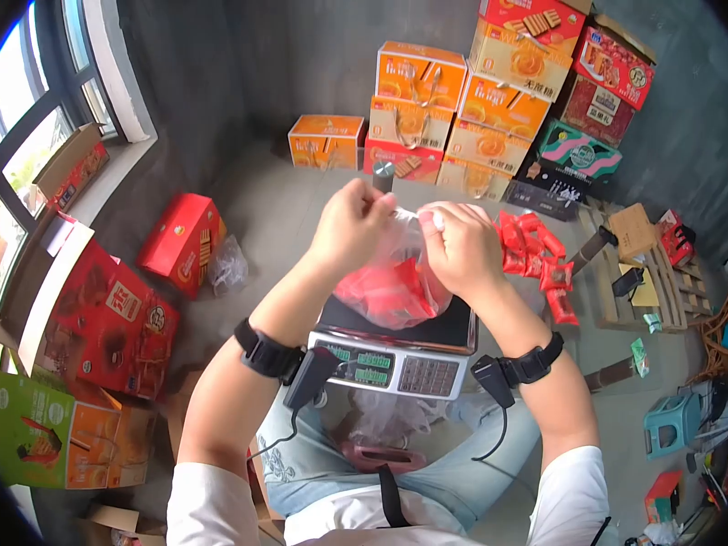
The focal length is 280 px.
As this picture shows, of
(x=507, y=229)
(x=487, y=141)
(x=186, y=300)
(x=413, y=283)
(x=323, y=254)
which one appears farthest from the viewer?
(x=487, y=141)

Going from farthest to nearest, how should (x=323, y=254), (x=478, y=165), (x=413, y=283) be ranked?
(x=478, y=165)
(x=413, y=283)
(x=323, y=254)

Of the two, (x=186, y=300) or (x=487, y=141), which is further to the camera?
(x=487, y=141)

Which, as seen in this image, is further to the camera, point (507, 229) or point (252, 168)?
point (252, 168)

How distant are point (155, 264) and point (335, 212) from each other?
3.485 feet

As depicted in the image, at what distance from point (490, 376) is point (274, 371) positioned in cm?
23.3

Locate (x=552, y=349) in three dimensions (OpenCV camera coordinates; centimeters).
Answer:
(20.8, 8.6, 25.1)

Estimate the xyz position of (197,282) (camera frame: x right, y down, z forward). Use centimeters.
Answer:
(-76.2, 4.7, 112.2)

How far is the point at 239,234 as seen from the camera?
4.364ft

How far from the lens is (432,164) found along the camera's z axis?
1410 mm

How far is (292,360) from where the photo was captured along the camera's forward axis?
0.849 ft

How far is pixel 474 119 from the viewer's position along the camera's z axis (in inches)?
42.64

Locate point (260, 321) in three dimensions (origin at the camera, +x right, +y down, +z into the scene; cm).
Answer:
(-9.6, 4.5, 24.6)

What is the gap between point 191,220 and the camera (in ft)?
3.36

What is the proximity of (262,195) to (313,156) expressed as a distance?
0.37m

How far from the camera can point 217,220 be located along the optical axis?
47.69 inches

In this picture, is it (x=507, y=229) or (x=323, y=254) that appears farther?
(x=507, y=229)

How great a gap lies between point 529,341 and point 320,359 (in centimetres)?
21.9

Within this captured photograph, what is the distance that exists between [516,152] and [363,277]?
125.1cm

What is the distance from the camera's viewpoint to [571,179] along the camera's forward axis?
119.5cm

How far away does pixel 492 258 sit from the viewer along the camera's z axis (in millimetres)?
277

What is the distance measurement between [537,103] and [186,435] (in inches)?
58.02

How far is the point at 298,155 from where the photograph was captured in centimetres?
149.7
